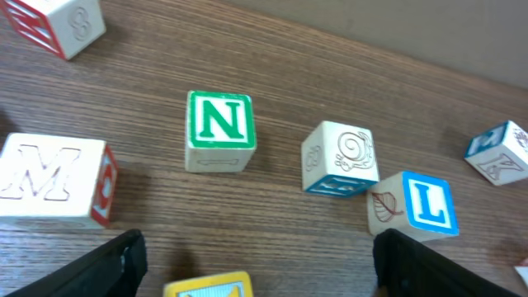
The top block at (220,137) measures 3 cm across.
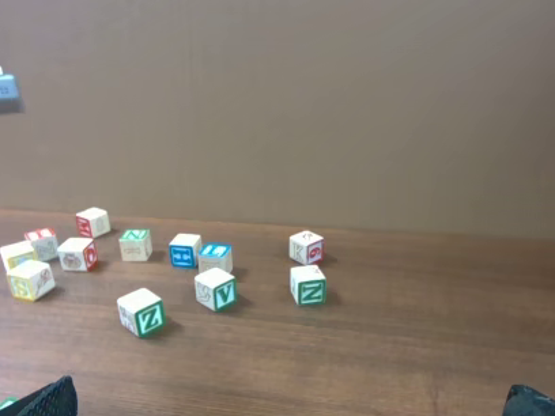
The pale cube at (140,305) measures 4 cm across.
